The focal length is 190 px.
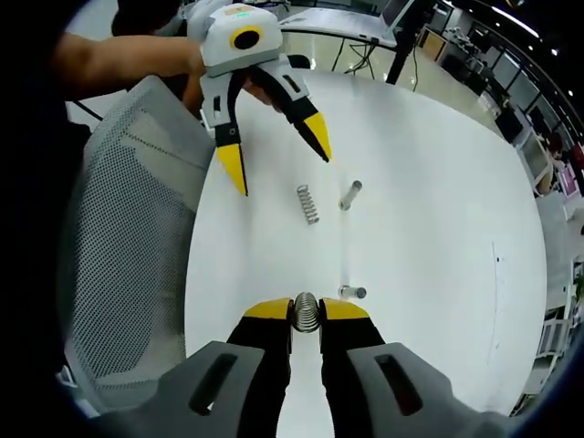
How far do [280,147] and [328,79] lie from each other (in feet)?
0.856

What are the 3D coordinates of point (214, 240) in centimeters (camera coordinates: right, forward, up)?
(-11.1, 23.8, -3.0)

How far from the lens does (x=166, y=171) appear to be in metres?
0.231

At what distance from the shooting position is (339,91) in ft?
1.194

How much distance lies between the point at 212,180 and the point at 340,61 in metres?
1.978

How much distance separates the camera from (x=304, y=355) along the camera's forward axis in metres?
0.191

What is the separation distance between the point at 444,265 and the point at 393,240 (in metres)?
0.109

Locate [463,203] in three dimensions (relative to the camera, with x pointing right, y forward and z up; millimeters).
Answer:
(326, 282, 27)

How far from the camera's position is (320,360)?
0.618 feet

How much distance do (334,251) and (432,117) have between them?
44.9 cm

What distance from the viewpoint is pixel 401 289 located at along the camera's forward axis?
224 mm

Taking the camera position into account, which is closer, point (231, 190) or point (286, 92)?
point (286, 92)

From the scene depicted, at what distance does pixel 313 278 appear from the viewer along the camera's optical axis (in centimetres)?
22.6

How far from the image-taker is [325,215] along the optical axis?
0.256 metres

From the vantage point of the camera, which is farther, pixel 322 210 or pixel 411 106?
pixel 411 106

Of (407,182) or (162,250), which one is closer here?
(162,250)

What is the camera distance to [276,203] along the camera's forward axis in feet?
0.850
